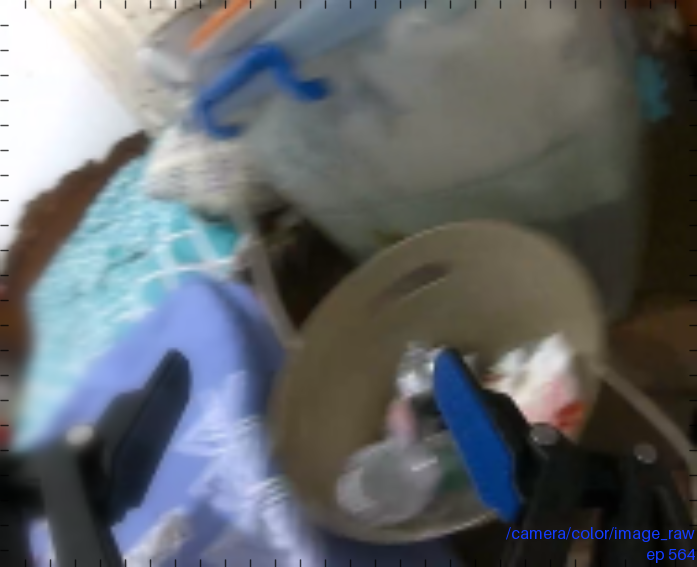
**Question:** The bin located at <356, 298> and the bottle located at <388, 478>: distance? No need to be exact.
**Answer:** The distance is about 7 in.

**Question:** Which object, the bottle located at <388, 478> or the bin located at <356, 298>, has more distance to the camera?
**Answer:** That's the bin.

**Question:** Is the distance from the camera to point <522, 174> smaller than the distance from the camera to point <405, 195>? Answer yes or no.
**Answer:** Yes.

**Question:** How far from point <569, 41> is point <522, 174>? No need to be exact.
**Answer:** My estimate is 4 in.

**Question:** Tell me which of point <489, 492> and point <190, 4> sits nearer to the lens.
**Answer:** It looks like point <489, 492> is nearer.

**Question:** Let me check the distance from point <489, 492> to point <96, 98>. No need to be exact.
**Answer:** Approximately 105 in.

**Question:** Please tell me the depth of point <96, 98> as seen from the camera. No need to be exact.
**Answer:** I'd estimate 73 in.

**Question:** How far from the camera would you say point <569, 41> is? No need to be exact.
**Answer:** 6 in.

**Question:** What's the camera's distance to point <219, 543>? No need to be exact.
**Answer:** Roughly 8 in.

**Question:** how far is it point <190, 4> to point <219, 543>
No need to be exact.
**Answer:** That's roughly 19 in.

